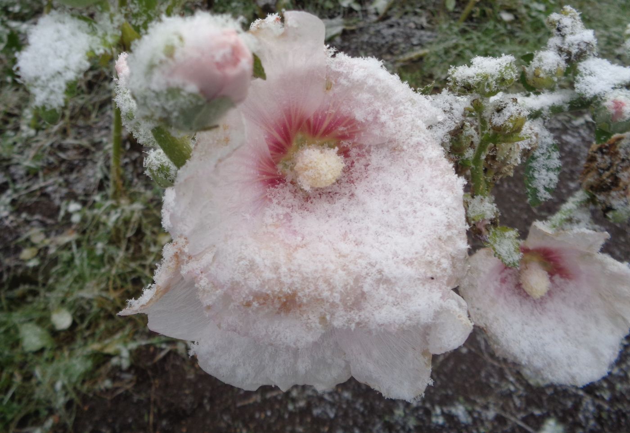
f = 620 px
From the lens, the white petal at (x=269, y=361) is about 20 cm away.
